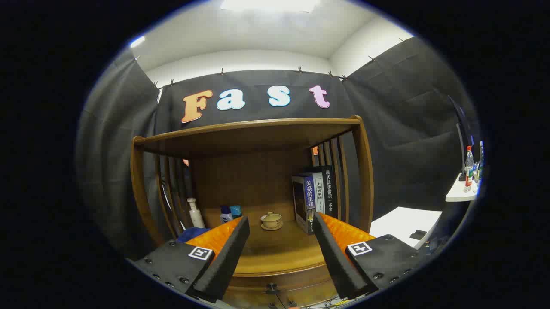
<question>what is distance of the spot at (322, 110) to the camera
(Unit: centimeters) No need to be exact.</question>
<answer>Looks like 113 centimeters.</answer>
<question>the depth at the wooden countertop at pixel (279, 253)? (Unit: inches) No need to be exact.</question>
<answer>14 inches from the camera.</answer>
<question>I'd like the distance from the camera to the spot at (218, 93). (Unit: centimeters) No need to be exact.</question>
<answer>The depth is 100 centimeters.</answer>
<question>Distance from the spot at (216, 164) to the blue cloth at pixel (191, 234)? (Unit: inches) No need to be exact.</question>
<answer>I'd say 15 inches.</answer>
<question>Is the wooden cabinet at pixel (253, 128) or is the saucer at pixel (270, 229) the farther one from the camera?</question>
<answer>Probably the saucer.</answer>
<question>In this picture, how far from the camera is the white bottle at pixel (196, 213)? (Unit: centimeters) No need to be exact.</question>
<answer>Maybe 44 centimeters.</answer>
